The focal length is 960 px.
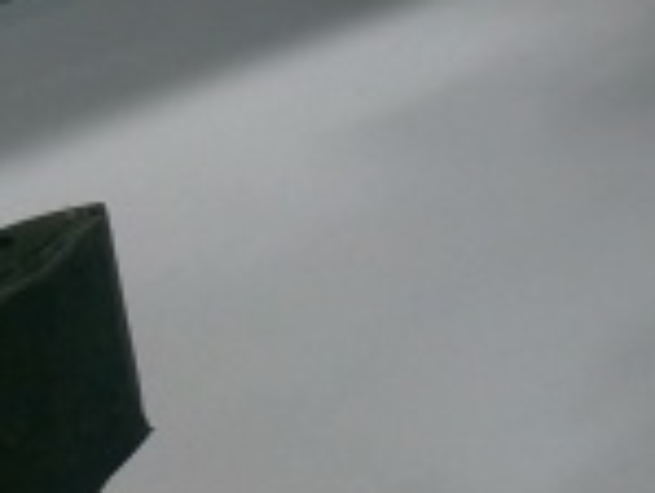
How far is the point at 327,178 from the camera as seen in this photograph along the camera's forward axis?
7.50 inches

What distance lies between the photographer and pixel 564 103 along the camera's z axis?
0.678 ft

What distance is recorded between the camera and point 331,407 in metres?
0.156

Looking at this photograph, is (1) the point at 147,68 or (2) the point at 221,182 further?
(1) the point at 147,68

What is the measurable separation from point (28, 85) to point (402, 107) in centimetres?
7.5

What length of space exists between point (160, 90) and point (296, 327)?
67mm

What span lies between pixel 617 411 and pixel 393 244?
0.052 metres

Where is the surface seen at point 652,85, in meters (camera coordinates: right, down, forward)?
(0.075, -0.037, 0.212)

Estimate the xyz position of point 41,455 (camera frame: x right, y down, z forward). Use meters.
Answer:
(-0.023, 0.017, 0.083)

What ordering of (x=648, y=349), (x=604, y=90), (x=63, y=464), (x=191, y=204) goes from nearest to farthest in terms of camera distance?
(x=63, y=464) < (x=648, y=349) < (x=191, y=204) < (x=604, y=90)

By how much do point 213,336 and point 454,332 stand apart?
0.134ft

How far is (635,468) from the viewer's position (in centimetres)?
14.8

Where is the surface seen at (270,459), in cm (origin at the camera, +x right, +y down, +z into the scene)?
(-0.8, 3.3, 15.0)

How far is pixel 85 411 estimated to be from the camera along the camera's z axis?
0.292 feet

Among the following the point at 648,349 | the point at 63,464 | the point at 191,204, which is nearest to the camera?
the point at 63,464

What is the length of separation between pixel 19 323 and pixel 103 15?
153mm

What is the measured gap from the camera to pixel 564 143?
0.198 meters

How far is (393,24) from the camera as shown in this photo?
224 millimetres

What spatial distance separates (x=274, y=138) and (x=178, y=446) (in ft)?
0.231

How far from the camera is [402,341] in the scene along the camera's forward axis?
16.5cm

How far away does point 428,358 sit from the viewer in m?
0.162

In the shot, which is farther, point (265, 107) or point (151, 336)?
point (265, 107)

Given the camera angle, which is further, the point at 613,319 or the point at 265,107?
the point at 265,107
